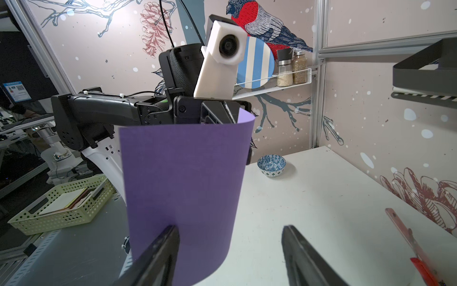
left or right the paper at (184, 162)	Left.
